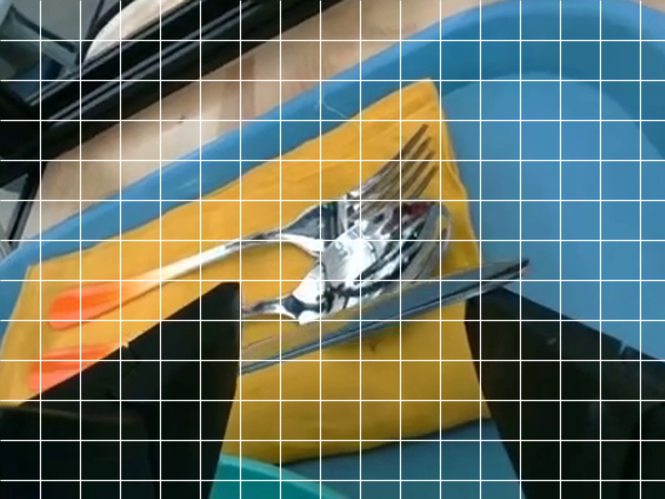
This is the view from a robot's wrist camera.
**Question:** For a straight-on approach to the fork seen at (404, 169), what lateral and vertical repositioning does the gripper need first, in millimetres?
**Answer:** right: 24 millimetres, up: 7 millimetres

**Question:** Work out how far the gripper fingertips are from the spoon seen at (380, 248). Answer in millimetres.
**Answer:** 58 millimetres

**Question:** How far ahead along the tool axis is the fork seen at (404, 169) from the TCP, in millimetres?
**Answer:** 76 millimetres

